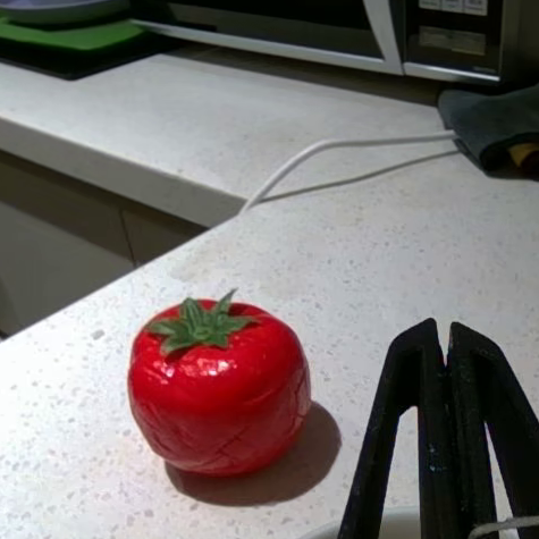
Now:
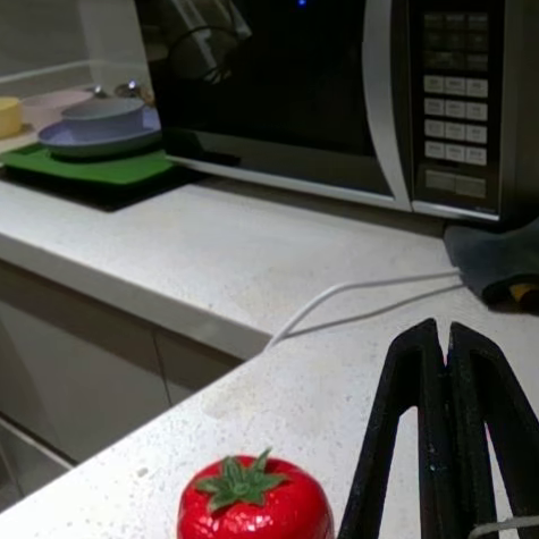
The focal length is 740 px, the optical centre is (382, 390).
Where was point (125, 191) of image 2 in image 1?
[89, 57]
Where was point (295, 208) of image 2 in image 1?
[275, 76]
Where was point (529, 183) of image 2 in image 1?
[533, 47]
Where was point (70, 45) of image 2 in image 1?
out of view
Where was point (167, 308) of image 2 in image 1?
[132, 175]
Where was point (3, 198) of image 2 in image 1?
out of view
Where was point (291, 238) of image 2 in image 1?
[269, 105]
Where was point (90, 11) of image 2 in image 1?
out of view
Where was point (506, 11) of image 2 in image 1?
out of view
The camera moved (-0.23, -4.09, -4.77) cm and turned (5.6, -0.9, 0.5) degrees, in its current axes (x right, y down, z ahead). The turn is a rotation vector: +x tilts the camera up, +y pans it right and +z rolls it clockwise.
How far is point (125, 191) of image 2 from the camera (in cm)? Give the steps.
In image 1: (89, 57)
Lens distortion: small
Corrected for the turn = (89, 57) rotated by (-5.6, 0.9, -0.5) degrees = (111, 145)
Parallax in y = 145 − 191 = -46 px
Pixels from centre = 145 − 390 = -245 px
Depth = (focal length × move down − pixels from centre × move ahead) ÷ parallax = (740 × (-4.09) − (-245) × (-4.77)) ÷ (-46) = (-3026.6 − 1168.65) ÷ (-46) = -4195.25 ÷ (-46) = 91.2 cm
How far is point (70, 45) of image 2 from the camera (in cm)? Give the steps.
In image 1: out of view, so can't triangulate
Depth by eye ≈ 143.4 cm
